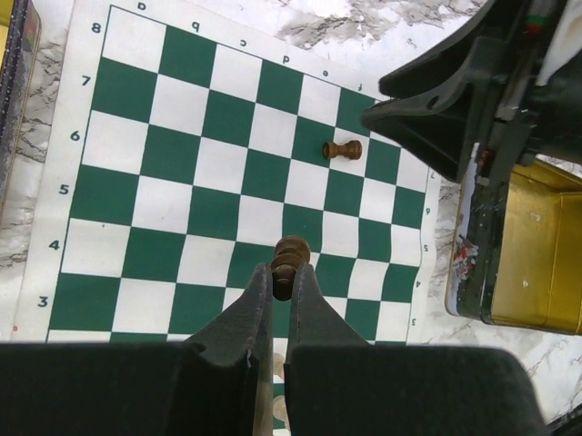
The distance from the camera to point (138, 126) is 27.8 centimetres.
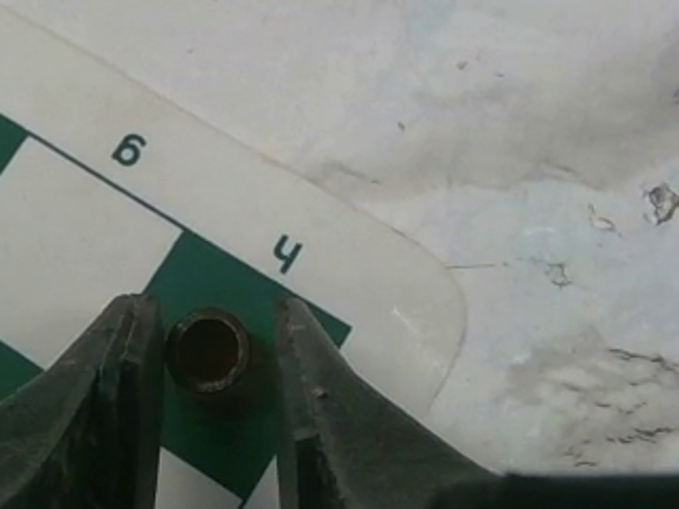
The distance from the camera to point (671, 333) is 18.1 centimetres.
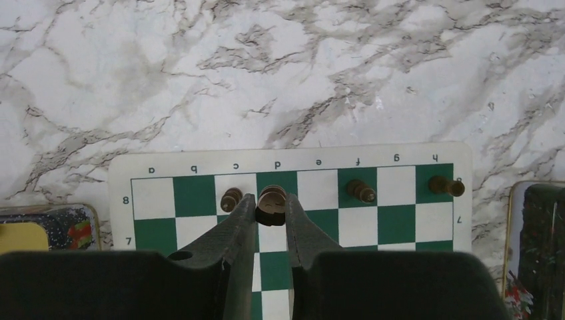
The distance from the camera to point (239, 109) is 25.8 centimetres.
